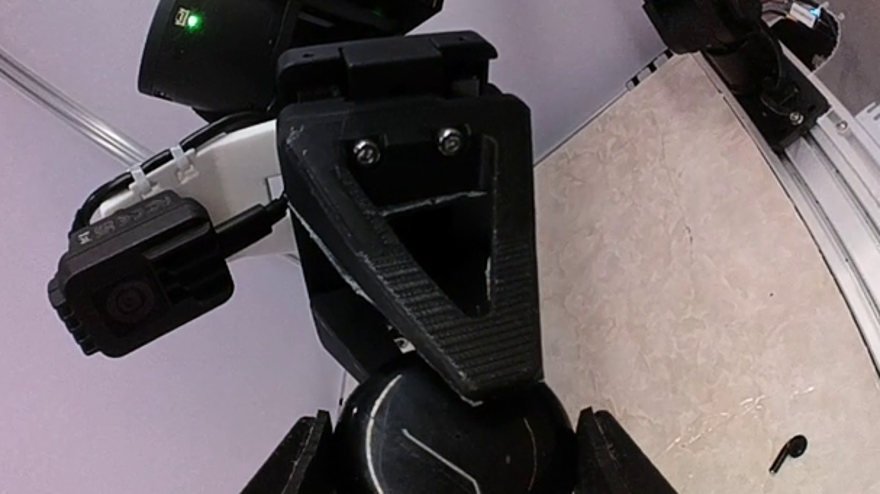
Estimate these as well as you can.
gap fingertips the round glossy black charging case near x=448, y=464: 0.5 in
